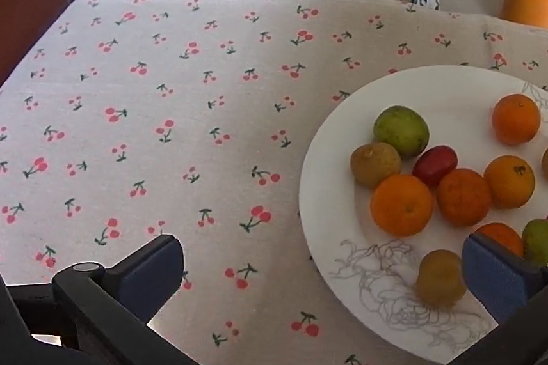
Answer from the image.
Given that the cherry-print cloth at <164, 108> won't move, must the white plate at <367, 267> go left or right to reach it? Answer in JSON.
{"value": "left"}
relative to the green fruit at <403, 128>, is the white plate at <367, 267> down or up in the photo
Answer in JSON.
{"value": "down"}
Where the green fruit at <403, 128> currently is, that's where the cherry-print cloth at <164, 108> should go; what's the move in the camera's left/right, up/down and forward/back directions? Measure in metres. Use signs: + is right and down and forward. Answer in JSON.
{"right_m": 0.155, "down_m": 0.014, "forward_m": -0.042}
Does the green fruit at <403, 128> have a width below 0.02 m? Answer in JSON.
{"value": false}
